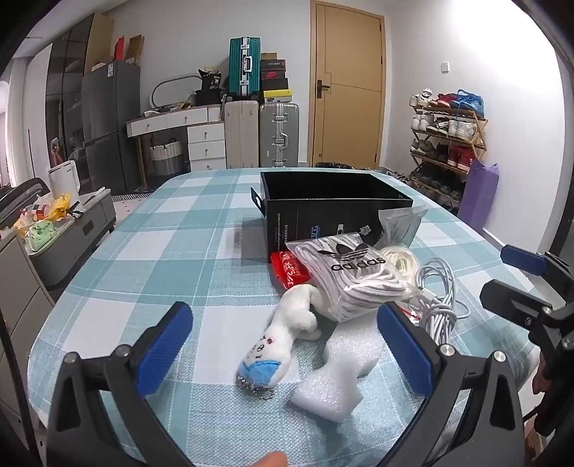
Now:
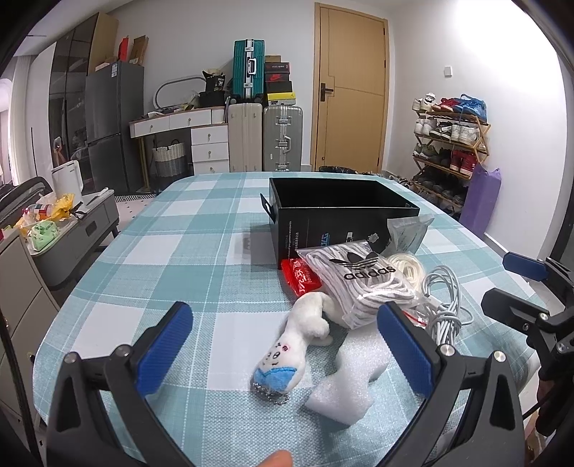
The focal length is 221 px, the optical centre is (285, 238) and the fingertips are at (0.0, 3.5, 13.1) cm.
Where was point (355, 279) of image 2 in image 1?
[343, 270]
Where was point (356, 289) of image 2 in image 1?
[343, 280]
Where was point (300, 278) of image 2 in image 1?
[288, 271]
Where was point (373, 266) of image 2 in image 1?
[363, 257]
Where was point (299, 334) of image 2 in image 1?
[285, 327]
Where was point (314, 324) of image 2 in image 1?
[300, 316]
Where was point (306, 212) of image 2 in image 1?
[295, 204]
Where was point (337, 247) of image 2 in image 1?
[326, 239]
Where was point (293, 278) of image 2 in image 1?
[282, 271]
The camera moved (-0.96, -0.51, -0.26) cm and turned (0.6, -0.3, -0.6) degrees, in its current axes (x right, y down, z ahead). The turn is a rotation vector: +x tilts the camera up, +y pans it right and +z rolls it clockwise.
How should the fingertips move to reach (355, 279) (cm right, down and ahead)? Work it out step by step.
Same point in image 1: (343, 270)
Lens distortion: too large to triangulate
Estimated depth ≈ 15.2 cm
Right of the camera ≈ 5.1 cm
Down from the camera ≈ 2.9 cm
From the fingertips = (right, down, depth) − fingertips = (5.1, 2.9, 15.2) − (0.0, 3.5, 13.1) = (5.1, -0.6, 2.1) cm
Between the fingers? no
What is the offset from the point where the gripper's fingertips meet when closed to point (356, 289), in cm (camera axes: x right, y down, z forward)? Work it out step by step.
Same point in image 1: (343, 280)
Lens distortion: too large to triangulate
Estimated depth ≈ 14.4 cm
Right of the camera ≈ 4.9 cm
Down from the camera ≈ 3.5 cm
From the fingertips = (right, down, depth) − fingertips = (4.9, 3.5, 14.4) − (0.0, 3.5, 13.1) = (4.9, 0.0, 1.3) cm
Between the fingers? maybe
